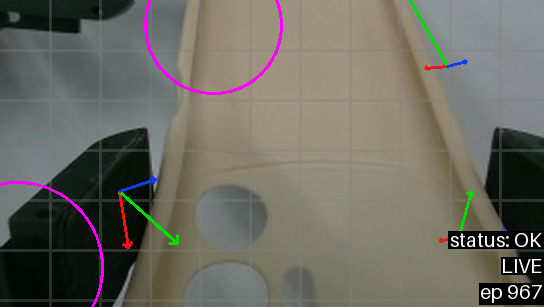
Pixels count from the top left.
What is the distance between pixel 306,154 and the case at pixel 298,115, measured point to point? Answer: 1.6 cm
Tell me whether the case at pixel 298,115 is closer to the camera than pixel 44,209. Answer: No
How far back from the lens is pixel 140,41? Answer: 18.8 cm
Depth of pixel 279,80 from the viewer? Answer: 12.5 cm
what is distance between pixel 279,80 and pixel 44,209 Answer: 7.8 cm
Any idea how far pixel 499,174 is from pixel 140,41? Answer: 15.7 cm
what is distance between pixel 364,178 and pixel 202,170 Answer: 3.7 cm
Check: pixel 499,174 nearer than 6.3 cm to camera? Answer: No
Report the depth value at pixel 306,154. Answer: 10.0 cm
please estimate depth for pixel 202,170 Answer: 9.7 cm
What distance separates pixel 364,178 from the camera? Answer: 9.6 cm
